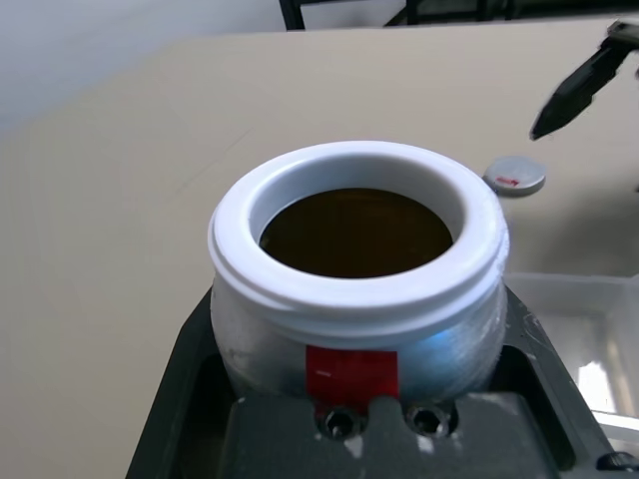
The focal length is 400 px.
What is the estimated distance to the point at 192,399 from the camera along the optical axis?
0.239ft

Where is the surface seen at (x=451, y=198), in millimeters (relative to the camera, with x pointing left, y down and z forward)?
(-27, -9, 80)

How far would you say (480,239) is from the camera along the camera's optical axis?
67mm

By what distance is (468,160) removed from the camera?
1.245ft

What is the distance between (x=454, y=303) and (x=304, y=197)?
0.04 metres

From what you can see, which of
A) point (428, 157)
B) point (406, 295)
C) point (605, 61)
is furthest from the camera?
point (605, 61)

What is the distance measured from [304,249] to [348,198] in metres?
0.02

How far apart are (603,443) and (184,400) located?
7.0 centimetres

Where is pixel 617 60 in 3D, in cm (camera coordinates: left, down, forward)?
(-19.3, -11.8, 25.4)

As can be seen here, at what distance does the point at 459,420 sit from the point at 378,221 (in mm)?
48

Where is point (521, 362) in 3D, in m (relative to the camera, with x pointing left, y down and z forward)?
(-0.039, 0.023, 0.075)

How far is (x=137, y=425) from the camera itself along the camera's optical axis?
0.807ft

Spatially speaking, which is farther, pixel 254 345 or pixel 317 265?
pixel 317 265

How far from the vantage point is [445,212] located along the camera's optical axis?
0.273ft

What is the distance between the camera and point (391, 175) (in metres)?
0.09

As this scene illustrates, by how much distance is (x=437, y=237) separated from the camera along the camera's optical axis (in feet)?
0.28

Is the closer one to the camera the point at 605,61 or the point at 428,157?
the point at 428,157

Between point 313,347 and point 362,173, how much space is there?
4.5cm

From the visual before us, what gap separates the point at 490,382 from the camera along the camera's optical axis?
0.08 meters

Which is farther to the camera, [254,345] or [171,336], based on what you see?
[171,336]

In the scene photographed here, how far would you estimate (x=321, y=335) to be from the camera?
6.2cm

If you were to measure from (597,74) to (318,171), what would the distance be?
0.26 meters

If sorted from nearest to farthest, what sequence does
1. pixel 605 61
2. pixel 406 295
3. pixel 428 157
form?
pixel 406 295, pixel 428 157, pixel 605 61
